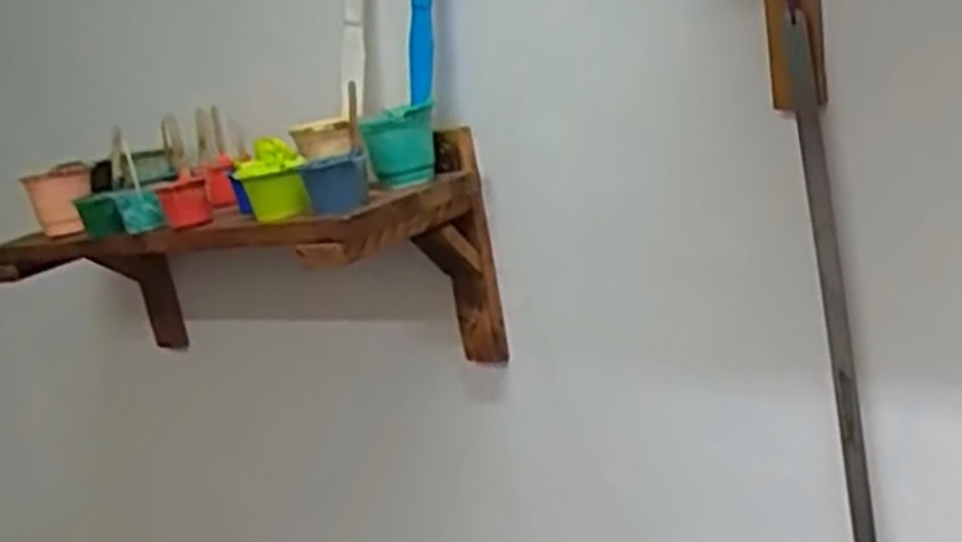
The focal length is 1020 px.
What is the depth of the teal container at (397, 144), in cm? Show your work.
Endpoints: (398, 107), (397, 187)
Actual size ≈ 8.0 cm
Apparent size = √((398 - 397)² + (187 - 107)²) = 80 px
Distance from the camera = focal length · actual size / apparent size = 1020 · 8.0 / 80 = 102.0 cm
